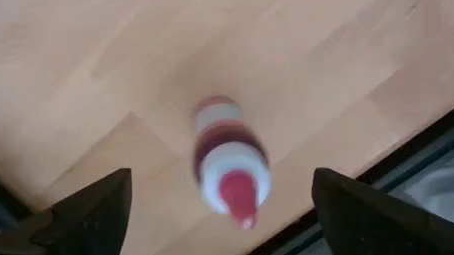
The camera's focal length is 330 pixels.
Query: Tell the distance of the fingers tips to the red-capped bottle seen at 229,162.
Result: About 4.7cm.
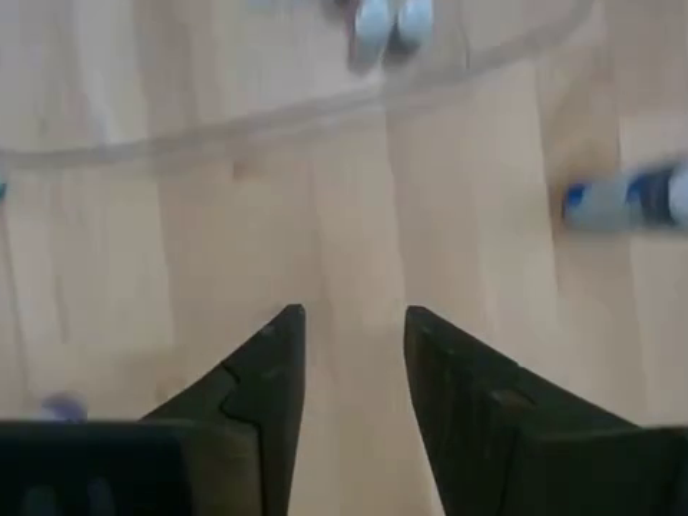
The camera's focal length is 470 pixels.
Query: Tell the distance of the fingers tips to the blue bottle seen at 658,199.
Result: About 16.9cm.
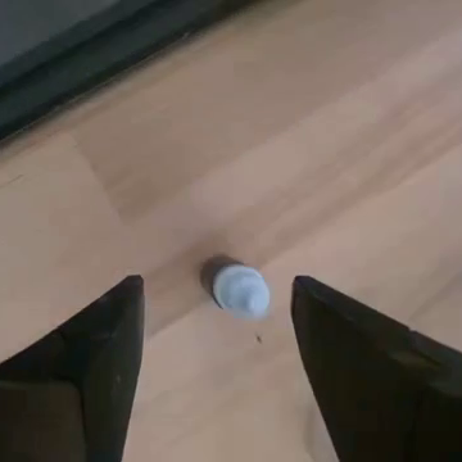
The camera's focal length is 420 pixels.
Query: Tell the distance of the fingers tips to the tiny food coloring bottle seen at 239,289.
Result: About 4.4cm.
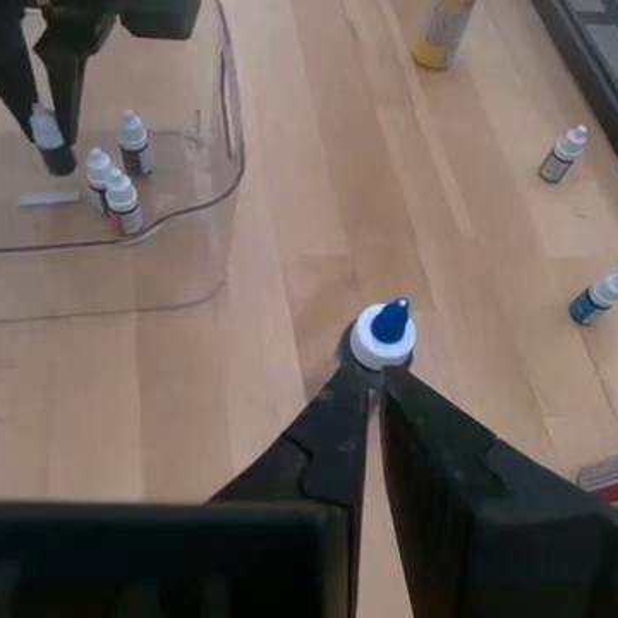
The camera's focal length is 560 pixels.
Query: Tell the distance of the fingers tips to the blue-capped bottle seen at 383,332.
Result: About 13.0cm.
